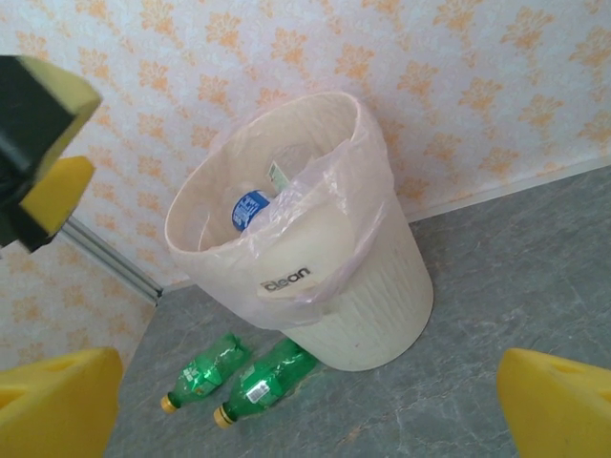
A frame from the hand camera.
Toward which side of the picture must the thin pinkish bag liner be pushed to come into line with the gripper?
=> left
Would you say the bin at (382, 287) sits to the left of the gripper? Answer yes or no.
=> no
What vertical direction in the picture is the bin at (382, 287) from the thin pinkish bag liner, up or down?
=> down
